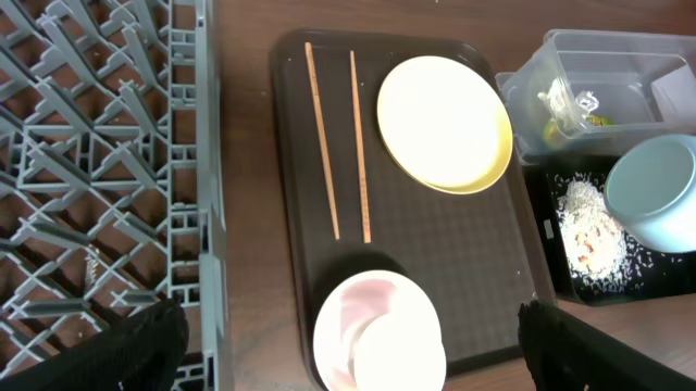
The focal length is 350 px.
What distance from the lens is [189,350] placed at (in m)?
0.30

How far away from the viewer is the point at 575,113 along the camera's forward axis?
0.39 metres

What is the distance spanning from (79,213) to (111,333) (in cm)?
31.3

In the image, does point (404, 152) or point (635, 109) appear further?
point (635, 109)

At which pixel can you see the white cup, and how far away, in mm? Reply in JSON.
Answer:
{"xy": [401, 350], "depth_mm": 278}

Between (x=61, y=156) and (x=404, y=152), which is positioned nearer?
(x=61, y=156)

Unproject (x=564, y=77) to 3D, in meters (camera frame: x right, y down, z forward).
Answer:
(0.240, -0.134, 0.393)

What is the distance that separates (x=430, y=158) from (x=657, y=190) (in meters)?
0.23

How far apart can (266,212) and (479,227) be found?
0.25 metres

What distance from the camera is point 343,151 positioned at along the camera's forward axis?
1.327ft

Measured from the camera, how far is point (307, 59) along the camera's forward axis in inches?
16.74

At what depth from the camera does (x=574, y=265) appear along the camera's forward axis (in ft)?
1.48

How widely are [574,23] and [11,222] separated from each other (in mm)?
806

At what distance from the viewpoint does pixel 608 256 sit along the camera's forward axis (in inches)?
18.45

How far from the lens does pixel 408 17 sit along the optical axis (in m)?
0.50

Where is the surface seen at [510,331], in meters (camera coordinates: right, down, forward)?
(0.183, 0.155, 0.401)

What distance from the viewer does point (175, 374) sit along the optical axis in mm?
87

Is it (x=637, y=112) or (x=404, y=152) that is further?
(x=637, y=112)
